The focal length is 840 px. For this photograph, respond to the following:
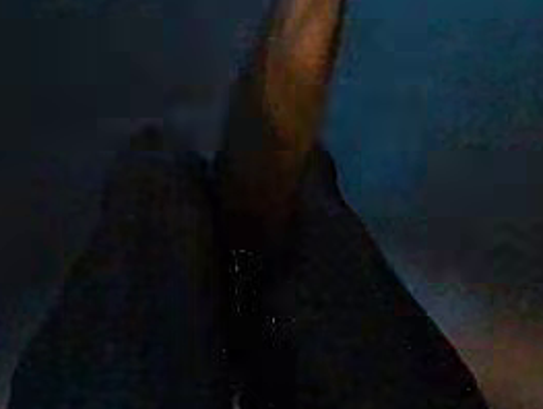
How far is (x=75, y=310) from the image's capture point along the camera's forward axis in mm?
67

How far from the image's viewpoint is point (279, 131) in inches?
2.94

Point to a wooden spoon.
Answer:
(298,25)

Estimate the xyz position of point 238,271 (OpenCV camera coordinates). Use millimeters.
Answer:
(-3, 6, 76)

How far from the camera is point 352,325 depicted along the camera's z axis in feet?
0.218

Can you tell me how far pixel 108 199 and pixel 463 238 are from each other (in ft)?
0.776

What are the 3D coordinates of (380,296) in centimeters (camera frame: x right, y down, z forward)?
(0.8, 0.7, 6.9)

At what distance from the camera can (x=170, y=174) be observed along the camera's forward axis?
0.253 feet

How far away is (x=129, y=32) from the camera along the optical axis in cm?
26.0

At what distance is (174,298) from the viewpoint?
66 mm

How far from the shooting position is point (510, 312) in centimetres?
30.7

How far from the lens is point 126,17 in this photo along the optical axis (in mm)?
257

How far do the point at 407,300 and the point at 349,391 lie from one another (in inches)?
0.42
